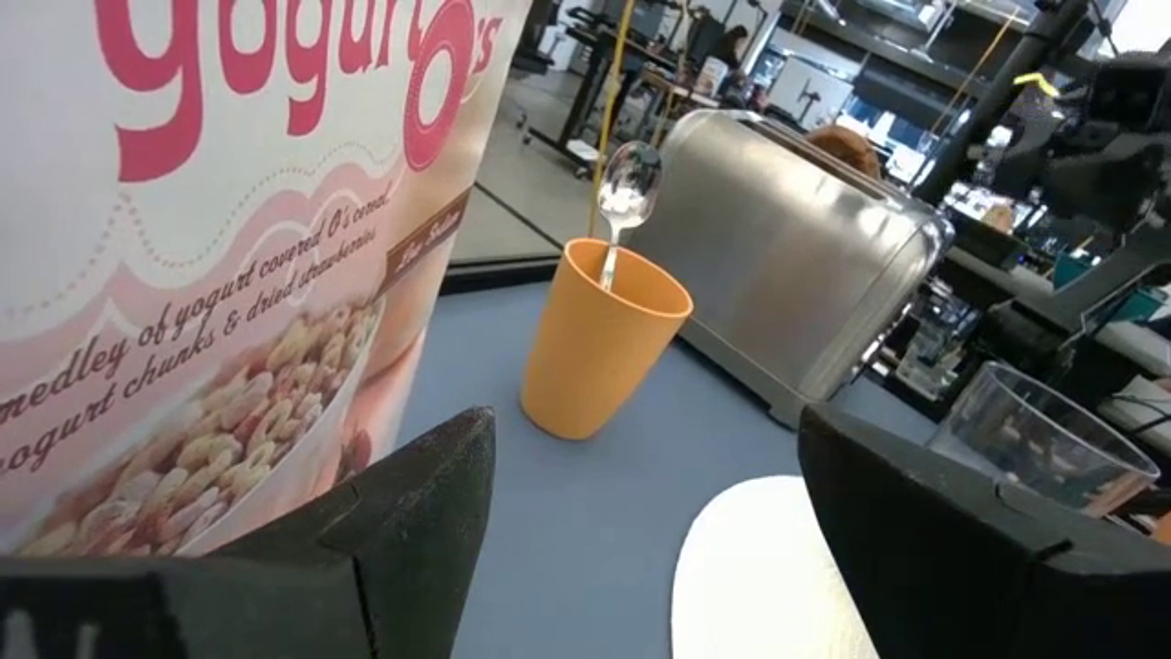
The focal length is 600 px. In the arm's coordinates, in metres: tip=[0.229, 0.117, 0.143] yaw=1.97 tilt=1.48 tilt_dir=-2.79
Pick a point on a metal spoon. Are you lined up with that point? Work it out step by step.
Metal spoon: at (624, 183)
Spot straight below the gripper: below the picture
Gap right in the picture ≈ 0.013 m
Gap up in the picture ≈ 0.272 m
Picture right, in the arm's axes = (cos(yaw), sin(yaw)) = (cos(1.97), sin(1.97)) = (-0.389, 0.921)
Picture up, in the arm's axes = (-sin(yaw), cos(yaw)) = (-0.921, -0.389)
Move = gap right * picture right + gap up * picture up = 0.013 * (-0.389, 0.921) + 0.272 * (-0.921, -0.389) = (-0.256, -0.094) m
New position = tip + move = (0.229, 0.117) + (-0.256, -0.094) = (-0.027, 0.023) m
Length of the move = sqrt((-0.256)^2 + (-0.094)^2) = 0.273 m
Lined up (within 0.02 m)? 0.273 >= 0.02, so no
